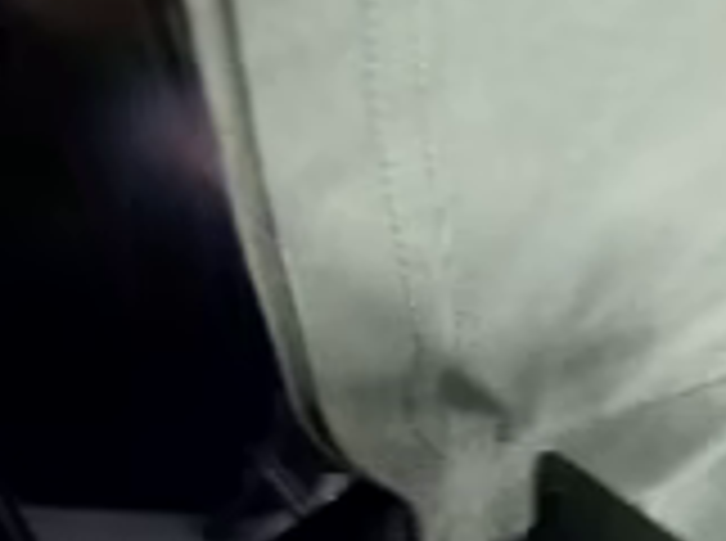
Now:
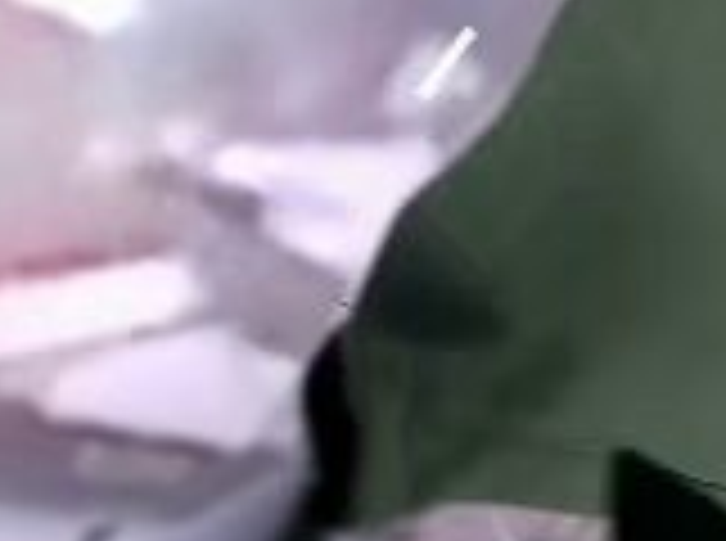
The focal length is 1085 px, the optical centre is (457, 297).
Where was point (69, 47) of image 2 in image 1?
out of view
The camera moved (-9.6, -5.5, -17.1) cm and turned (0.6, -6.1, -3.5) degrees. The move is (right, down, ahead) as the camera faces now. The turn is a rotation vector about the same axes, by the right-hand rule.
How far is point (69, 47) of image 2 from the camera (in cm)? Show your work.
Same point in image 1: out of view, so can't triangulate
Estimated depth ≈ 12.3 cm
